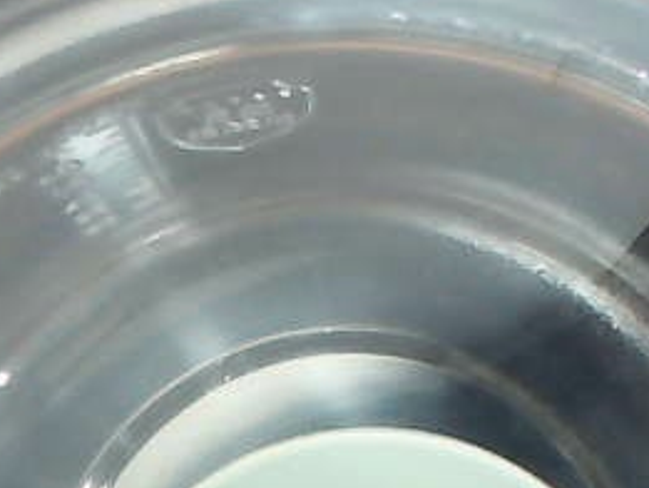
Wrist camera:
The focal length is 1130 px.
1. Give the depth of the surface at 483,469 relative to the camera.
11.9 centimetres
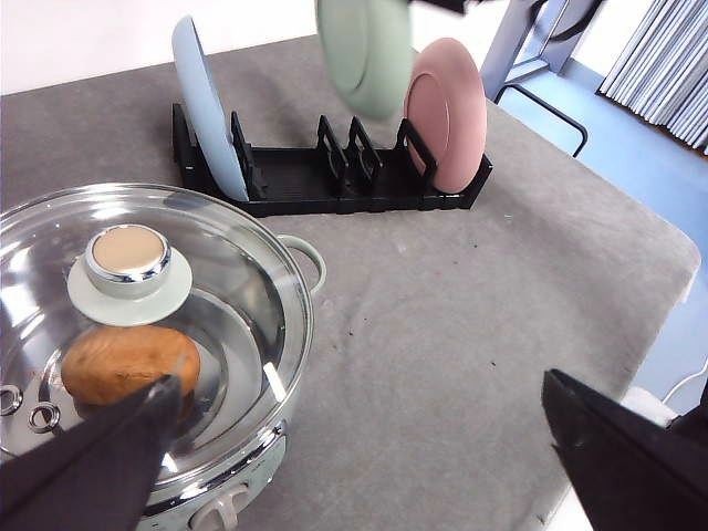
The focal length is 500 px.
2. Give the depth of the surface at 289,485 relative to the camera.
42.6 centimetres
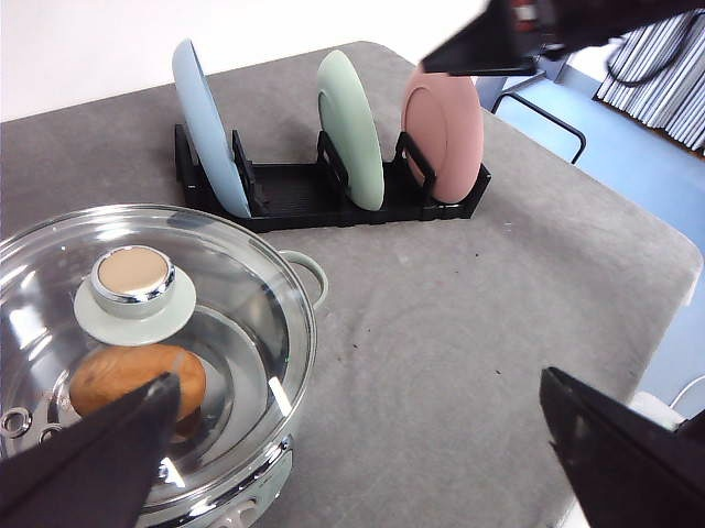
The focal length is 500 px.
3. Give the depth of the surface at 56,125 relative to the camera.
68.5 centimetres
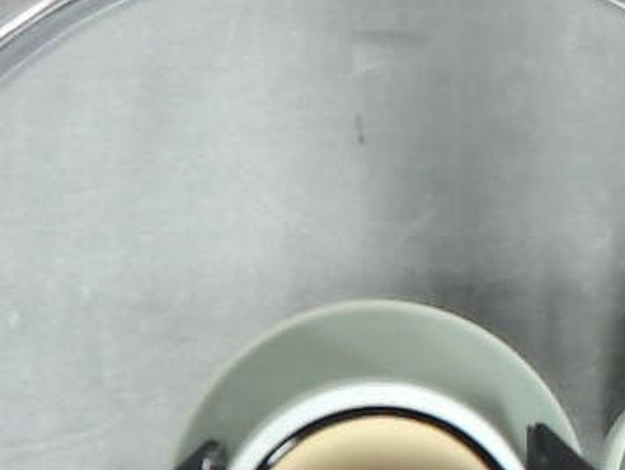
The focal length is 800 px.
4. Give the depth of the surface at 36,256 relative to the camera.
41.4 centimetres
